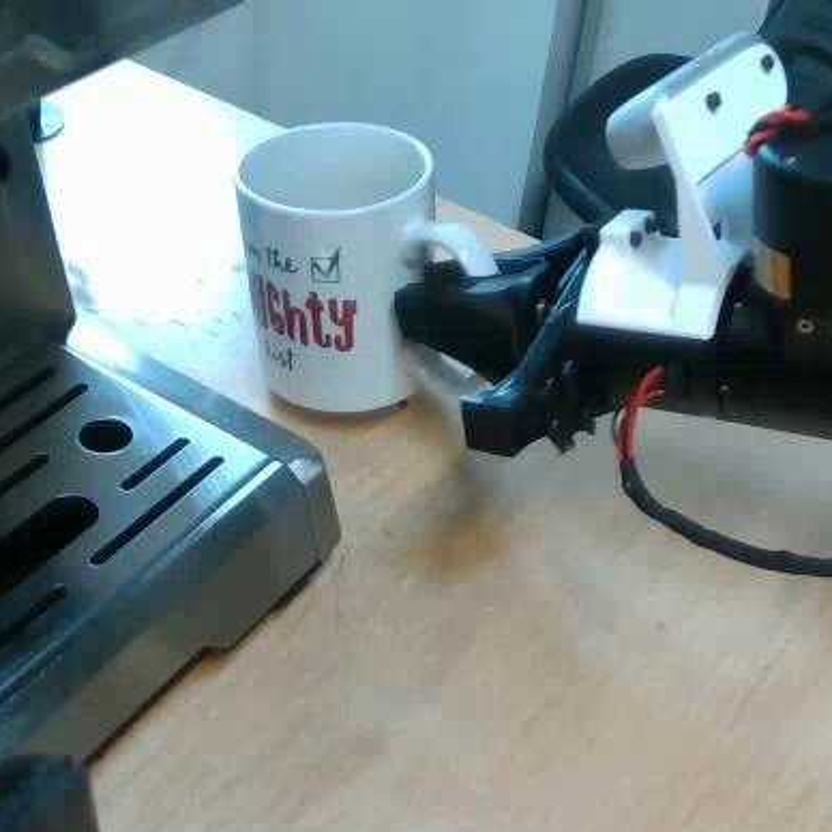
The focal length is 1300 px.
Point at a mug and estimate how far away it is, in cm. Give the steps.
Position in the image: (331, 271)
Edge pixels: (349, 123), (392, 404)
Size in pixels = √((392 − 349)² + (404 − 123)²) = 284 px
Physical size ≈ 11.9 cm
Depth = focal length × physical size ÷ size in pixels = 1300 × 11.9 ÷ 284 = 54.5 cm
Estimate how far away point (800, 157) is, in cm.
36.5
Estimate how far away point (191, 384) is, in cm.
50.1
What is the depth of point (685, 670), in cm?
50.0
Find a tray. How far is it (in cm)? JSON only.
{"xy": [215, 513], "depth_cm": 44.7}
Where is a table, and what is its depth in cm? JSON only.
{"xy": [571, 708], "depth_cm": 48.0}
